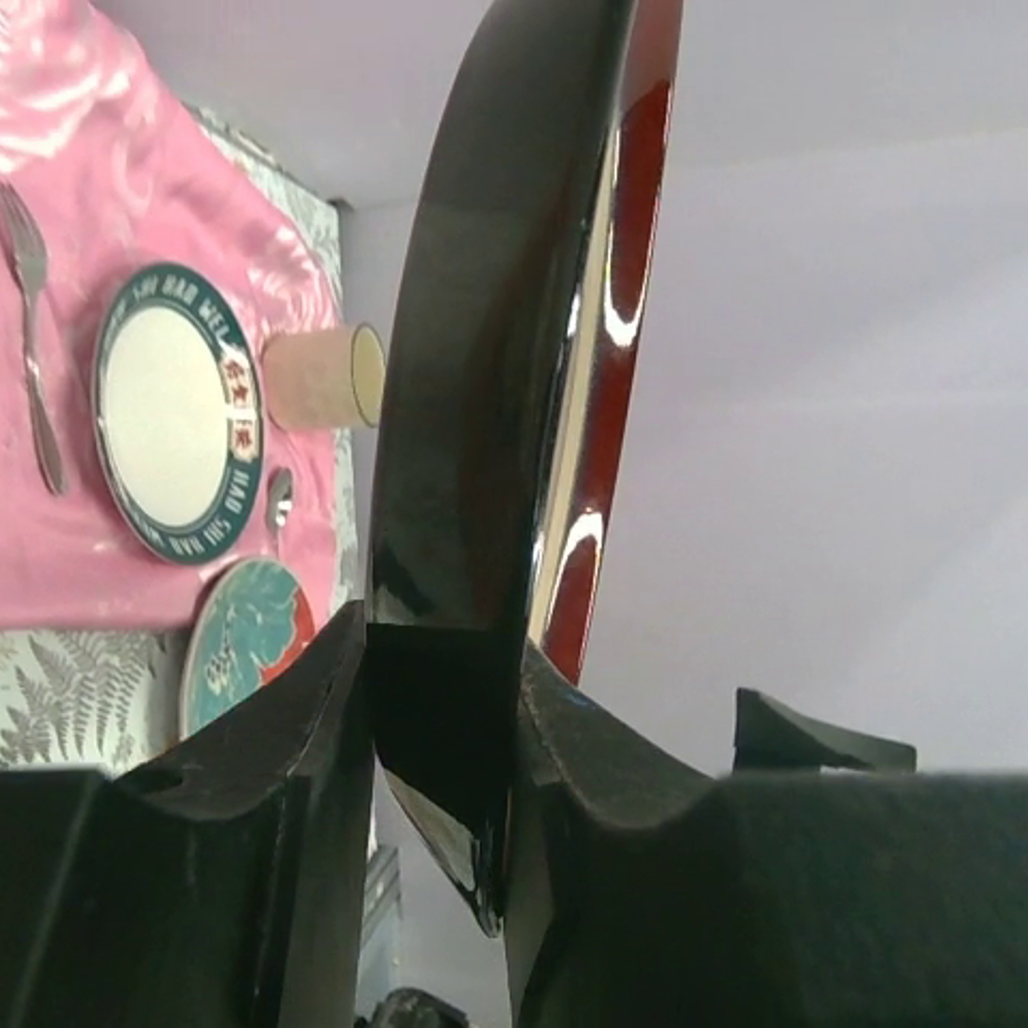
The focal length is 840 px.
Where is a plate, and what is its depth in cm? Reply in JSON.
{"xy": [178, 386], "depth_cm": 57.5}
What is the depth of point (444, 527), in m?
0.11
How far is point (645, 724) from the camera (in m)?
0.89
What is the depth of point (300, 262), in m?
0.72
